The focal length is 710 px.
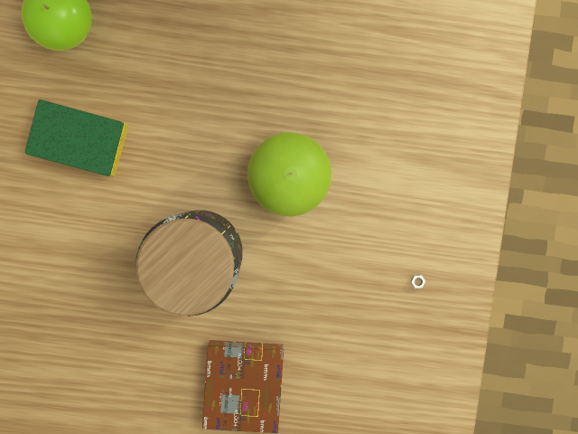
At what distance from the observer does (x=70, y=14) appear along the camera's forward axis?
66.5 centimetres

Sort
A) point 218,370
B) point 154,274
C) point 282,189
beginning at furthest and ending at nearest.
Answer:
1. point 218,370
2. point 282,189
3. point 154,274

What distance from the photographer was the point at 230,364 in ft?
2.33

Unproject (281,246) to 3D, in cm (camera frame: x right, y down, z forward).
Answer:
(-0.8, 3.1, 73.5)

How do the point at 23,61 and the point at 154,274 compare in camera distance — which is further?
the point at 23,61

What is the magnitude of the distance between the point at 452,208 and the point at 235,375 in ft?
0.93

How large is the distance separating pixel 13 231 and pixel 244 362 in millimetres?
272

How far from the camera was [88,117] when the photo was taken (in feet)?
2.27

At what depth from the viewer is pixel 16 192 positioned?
0.72 metres

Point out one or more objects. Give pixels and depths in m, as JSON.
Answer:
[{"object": "box", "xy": [243, 386], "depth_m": 0.711}, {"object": "sponge", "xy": [76, 138], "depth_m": 0.693}, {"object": "jar", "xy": [189, 262], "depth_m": 0.584}]

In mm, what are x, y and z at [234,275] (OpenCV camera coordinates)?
(-47, 50, 603)

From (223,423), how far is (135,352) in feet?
0.39

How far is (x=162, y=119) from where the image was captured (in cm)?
72.5

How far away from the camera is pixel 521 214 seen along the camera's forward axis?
60.58 inches

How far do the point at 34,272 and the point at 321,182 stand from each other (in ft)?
1.02

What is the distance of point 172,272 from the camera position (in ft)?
1.92

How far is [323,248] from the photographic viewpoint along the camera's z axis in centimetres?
73.7
